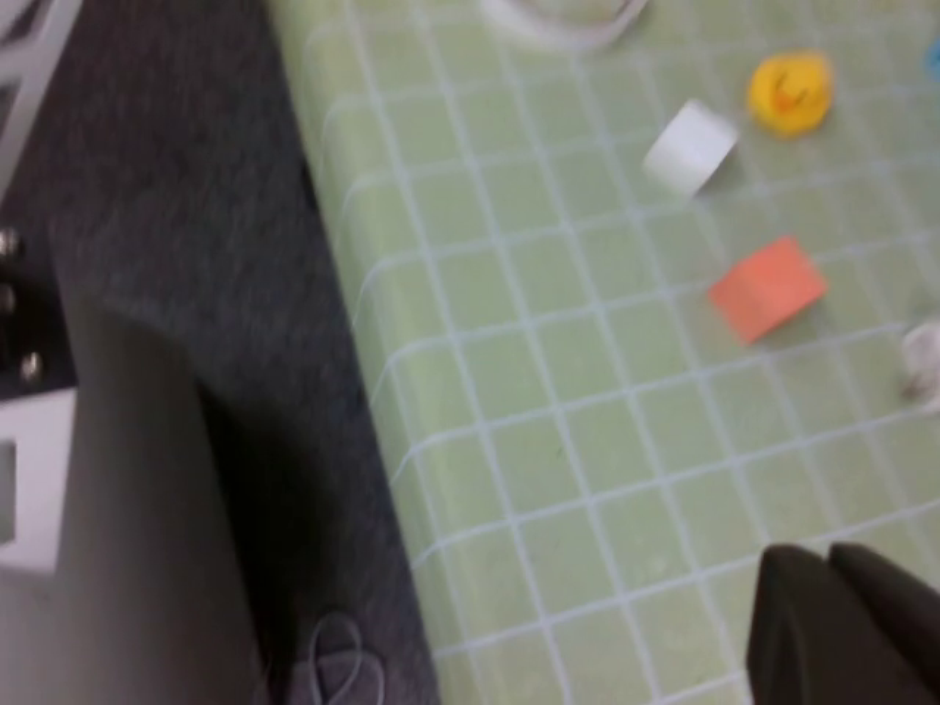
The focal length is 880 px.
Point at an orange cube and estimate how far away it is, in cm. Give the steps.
Pixel: (771, 285)
Opposite edges: (746, 259), (788, 319)
Size in pixels = √((788 - 746)² + (319 - 259)²) = 73 px
Real size ≈ 3.7 cm
Distance from the camera = focal length · real size / size in pixels = 880 · 3.7 / 73 = 44.6 cm
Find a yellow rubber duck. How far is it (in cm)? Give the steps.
Pixel: (790, 87)
Opposite edges: (790, 53), (790, 135)
Size in pixels = 135 - 53 = 82 px
Real size ≈ 4.6 cm
Distance from the camera = focal length · real size / size in pixels = 880 · 4.6 / 82 = 49.4 cm
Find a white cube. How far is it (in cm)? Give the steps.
Pixel: (693, 146)
Opposite edges: (666, 130), (716, 168)
Size in pixels = √((716 - 666)² + (168 - 130)²) = 63 px
Real size ≈ 3.4 cm
Distance from the camera = focal length · real size / size in pixels = 880 · 3.4 / 63 = 47.5 cm
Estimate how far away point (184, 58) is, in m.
1.238
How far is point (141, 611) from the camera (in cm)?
61.6
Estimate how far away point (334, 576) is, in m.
1.045
